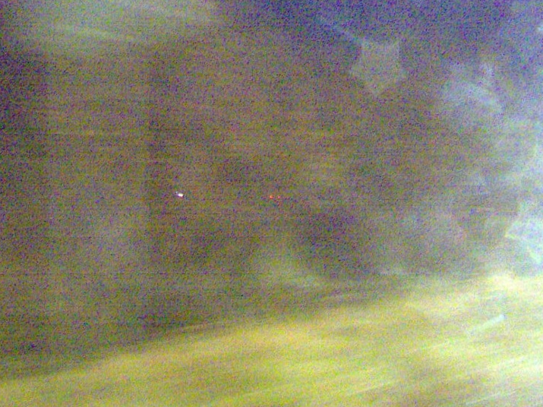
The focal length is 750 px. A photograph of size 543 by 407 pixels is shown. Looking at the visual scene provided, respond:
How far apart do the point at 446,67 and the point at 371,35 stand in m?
1.77

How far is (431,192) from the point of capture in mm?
13631

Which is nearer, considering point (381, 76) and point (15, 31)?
point (15, 31)

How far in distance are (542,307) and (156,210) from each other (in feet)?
14.1

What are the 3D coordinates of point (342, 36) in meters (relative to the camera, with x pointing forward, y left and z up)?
(14.41, -1.31, 3.04)

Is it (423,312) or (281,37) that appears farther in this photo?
(281,37)

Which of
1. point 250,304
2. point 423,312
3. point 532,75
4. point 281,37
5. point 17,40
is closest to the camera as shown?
point 423,312

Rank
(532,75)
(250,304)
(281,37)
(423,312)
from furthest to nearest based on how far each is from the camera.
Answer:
(532,75) → (281,37) → (250,304) → (423,312)

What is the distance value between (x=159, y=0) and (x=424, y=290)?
6.59 metres

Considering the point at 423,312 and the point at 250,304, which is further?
the point at 250,304

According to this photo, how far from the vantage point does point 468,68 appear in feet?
42.8

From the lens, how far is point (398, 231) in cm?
1531

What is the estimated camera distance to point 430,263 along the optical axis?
539 inches

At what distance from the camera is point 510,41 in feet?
46.6

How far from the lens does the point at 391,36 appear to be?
15.0m

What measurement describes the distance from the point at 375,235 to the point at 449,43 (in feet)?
12.8

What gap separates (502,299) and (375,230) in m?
6.52

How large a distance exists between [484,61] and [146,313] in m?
6.99

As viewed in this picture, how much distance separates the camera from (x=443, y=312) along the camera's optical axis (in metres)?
7.74

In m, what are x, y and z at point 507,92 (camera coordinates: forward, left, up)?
(13.27, -3.95, 1.81)

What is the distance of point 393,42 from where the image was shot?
14.6 m

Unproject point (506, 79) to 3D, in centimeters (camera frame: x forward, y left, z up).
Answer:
(1534, -456, 235)

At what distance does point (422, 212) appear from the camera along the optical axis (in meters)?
13.3
